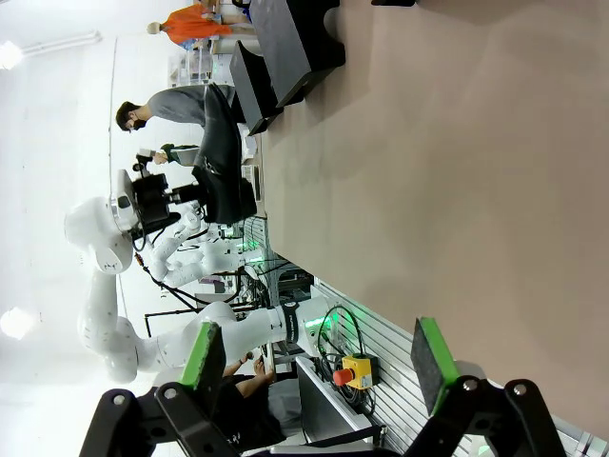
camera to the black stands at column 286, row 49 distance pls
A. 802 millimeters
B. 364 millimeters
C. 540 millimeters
C

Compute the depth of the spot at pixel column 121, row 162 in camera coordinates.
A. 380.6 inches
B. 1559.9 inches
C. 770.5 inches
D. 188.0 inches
D

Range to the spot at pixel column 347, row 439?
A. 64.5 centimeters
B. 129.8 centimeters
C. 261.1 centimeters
A

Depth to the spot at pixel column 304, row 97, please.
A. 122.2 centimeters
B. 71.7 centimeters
B

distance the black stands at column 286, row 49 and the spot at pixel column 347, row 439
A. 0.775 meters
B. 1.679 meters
A

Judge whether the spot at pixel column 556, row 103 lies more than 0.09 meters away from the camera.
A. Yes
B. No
A

